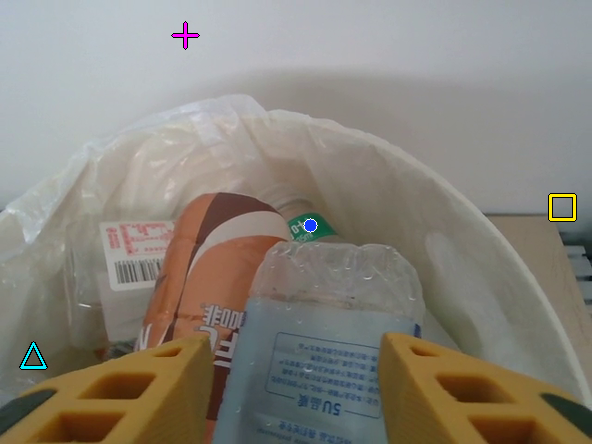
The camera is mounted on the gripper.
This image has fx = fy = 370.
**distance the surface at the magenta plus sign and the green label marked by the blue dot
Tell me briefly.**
8.2 inches

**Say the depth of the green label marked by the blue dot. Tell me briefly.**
It's roughly 8.3 inches from the lens.

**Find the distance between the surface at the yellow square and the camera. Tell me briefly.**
I'd estimate 18.2 inches.

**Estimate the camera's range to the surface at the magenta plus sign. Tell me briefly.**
That's 11.9 inches.

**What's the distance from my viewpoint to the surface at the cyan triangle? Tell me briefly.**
Roughly 7.7 inches.

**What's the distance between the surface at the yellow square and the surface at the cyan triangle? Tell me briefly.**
~22.1 inches

